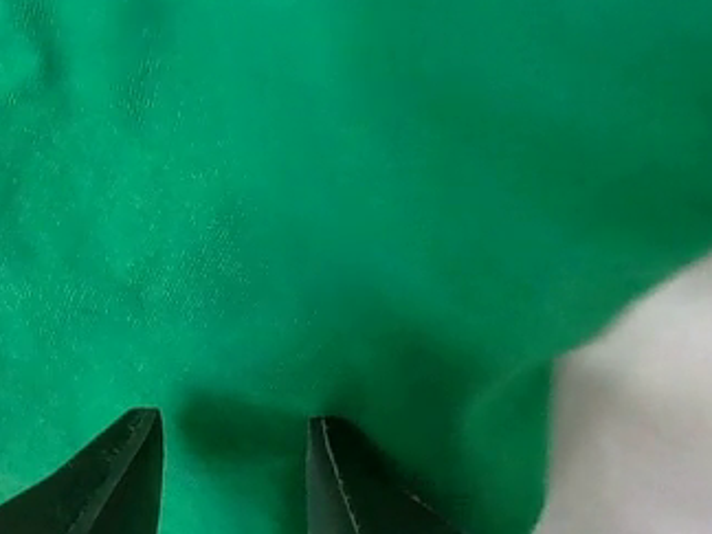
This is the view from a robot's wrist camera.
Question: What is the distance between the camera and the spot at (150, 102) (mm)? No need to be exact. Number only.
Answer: 131

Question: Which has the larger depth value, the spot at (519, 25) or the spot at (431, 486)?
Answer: spot at (431, 486)

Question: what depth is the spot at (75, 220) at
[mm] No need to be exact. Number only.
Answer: 147

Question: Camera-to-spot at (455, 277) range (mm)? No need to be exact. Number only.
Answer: 118

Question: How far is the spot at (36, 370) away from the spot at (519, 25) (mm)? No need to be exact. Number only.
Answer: 116

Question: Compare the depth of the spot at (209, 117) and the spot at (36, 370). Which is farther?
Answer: spot at (36, 370)

